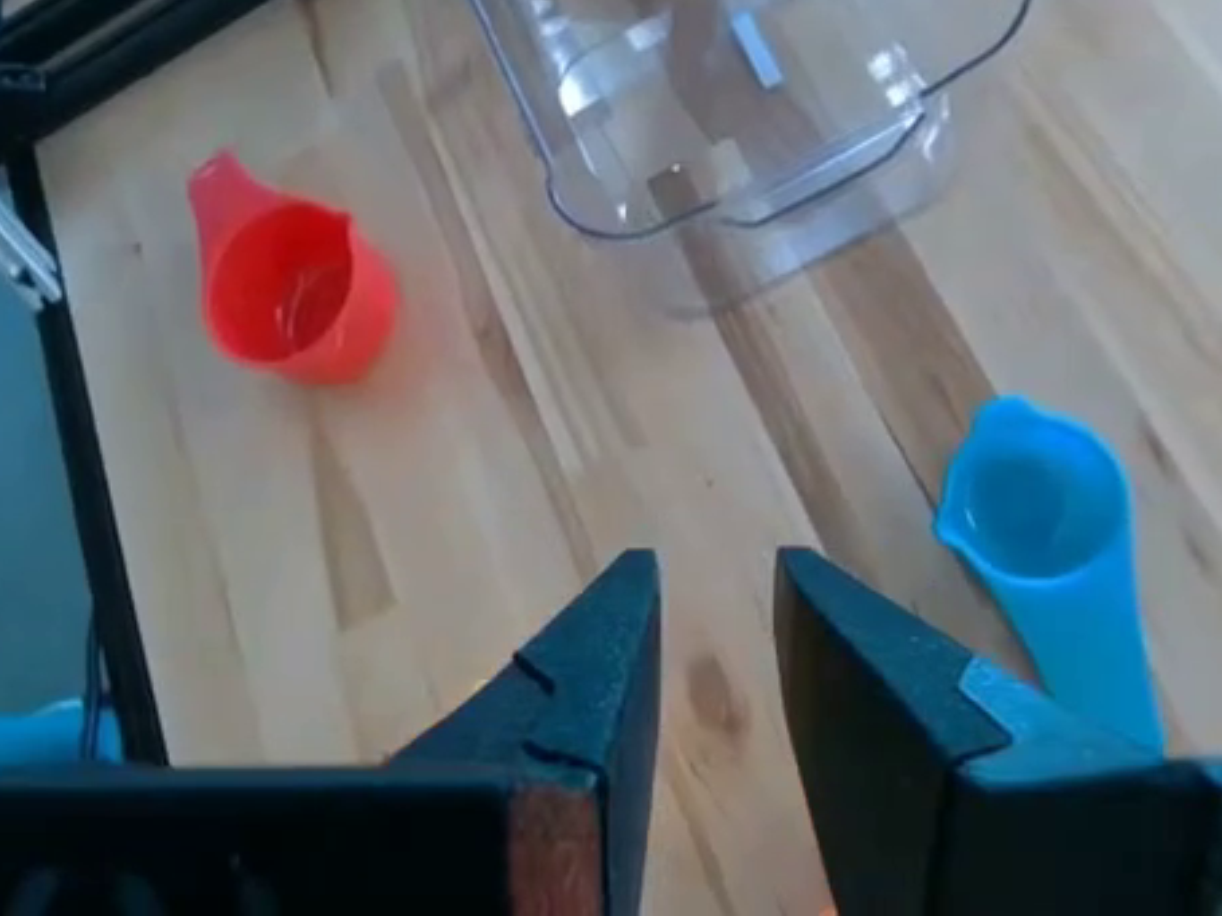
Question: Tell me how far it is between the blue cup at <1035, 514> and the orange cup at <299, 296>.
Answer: around 0.353 m

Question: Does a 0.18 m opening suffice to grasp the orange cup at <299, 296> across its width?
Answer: yep

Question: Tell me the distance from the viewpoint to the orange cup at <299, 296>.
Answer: around 0.437 m

